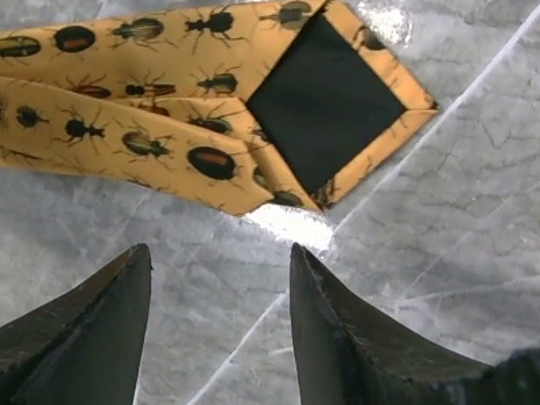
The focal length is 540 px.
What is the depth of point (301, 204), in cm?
21.0
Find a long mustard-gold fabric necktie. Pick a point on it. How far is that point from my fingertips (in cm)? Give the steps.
Where the fingertips would meet: pixel (216, 260), depth ≈ 14.9 cm
Long mustard-gold fabric necktie: pixel (230, 108), depth ≈ 21.2 cm
Forward = object depth - fingertip depth = 21.2 - 14.9 = 6.3 cm
Right of the fingertips ≈ 0.3 cm
Down from the fingertips ≈ -5.3 cm
Distance = √(forward² + right² + down²) = √(6.3² + 0.3² + (-5.3)²) = 8.2 cm
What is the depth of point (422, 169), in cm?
19.2
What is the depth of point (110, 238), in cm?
25.7
